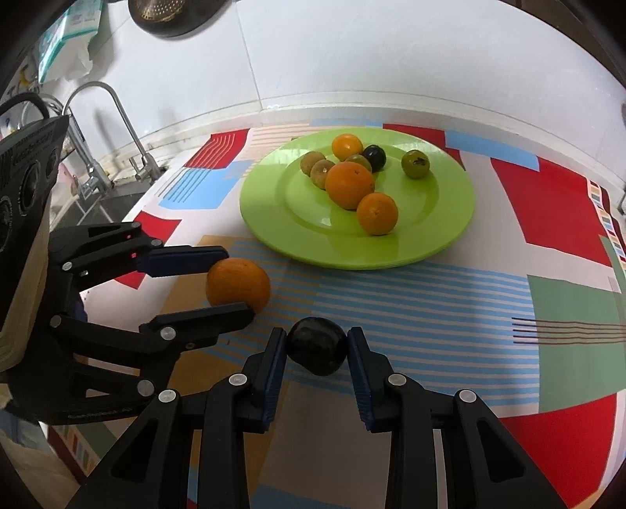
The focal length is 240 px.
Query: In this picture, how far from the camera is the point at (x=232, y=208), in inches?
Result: 9 in
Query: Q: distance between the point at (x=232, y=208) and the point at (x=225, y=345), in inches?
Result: 6 in
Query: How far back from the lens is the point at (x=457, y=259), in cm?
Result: 16 cm
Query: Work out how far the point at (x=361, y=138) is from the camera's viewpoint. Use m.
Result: 0.26 m
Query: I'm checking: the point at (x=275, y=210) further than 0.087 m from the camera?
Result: yes
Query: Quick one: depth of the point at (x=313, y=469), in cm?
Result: 10 cm
